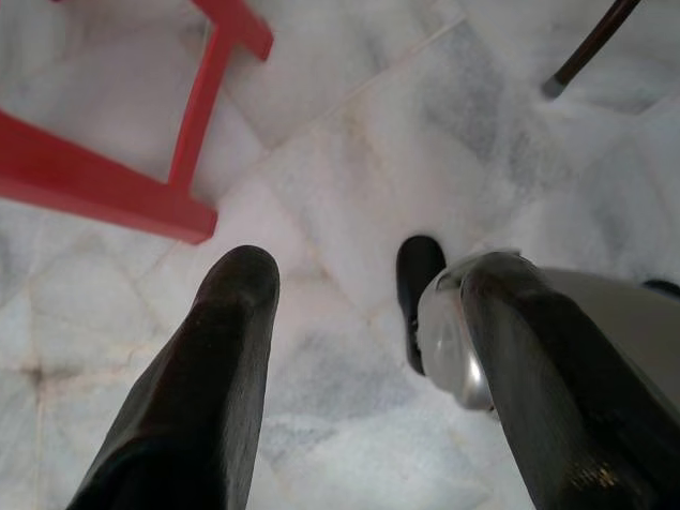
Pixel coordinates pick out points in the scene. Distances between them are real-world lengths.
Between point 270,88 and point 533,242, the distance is 17.3 in.
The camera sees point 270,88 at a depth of 25.3 in.
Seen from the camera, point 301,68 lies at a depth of 25.0 in.
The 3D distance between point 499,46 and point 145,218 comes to 20.6 in.
